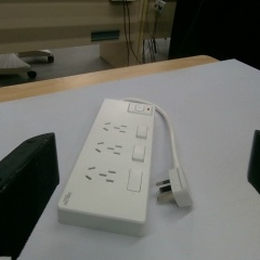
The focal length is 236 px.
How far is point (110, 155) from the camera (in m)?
0.284
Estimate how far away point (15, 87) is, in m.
0.475
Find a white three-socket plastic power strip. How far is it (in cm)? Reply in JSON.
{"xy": [113, 162], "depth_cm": 27.5}
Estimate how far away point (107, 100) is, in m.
0.386
